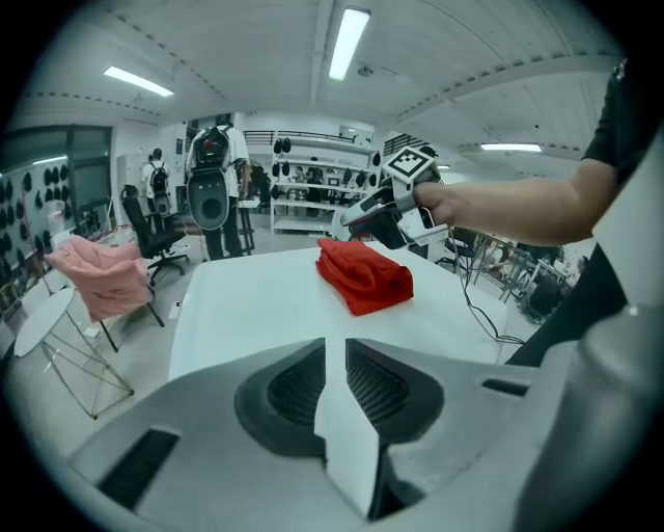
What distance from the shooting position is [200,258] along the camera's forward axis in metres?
1.85

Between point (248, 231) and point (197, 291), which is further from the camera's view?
point (248, 231)

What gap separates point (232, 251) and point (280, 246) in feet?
3.63

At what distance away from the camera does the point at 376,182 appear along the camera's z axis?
2895mm

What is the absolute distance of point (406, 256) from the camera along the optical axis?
0.63 m

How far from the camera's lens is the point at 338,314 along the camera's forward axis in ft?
0.99

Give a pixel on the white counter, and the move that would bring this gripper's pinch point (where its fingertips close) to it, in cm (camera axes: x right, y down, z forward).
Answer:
(250,301), offset (-18.4, 2.8, 18.8)

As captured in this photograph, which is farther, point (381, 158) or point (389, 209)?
point (381, 158)

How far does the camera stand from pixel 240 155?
1104 millimetres

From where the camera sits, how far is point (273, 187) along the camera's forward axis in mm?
2618

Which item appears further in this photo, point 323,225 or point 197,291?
point 323,225

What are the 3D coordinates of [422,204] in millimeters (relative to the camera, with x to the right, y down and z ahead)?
(138, -93, 221)

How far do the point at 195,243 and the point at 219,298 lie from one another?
9.695 feet

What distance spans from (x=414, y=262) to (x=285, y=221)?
3276 millimetres

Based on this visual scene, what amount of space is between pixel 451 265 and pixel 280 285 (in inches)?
131.06

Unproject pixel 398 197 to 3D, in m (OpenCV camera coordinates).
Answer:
(0.099, -0.100, 0.223)

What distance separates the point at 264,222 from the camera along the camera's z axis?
3.63 m

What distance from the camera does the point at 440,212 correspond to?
0.21 metres
